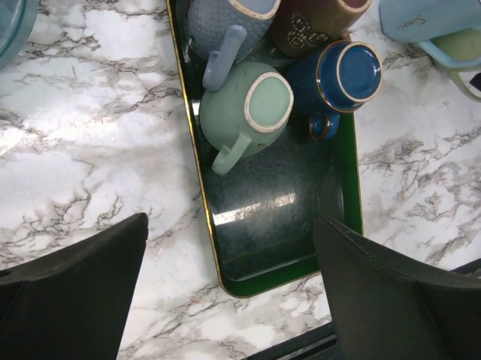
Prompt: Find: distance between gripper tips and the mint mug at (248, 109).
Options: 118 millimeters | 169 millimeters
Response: 118 millimeters

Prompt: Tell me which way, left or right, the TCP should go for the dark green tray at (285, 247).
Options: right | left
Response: right

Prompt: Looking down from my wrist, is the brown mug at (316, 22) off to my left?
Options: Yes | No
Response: No

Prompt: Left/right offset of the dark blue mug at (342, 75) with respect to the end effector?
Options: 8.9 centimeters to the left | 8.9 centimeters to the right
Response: 8.9 centimeters to the right

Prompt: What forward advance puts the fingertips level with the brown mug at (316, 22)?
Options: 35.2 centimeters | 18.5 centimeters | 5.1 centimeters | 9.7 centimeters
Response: 18.5 centimeters

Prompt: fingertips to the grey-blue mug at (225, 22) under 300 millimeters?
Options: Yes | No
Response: Yes

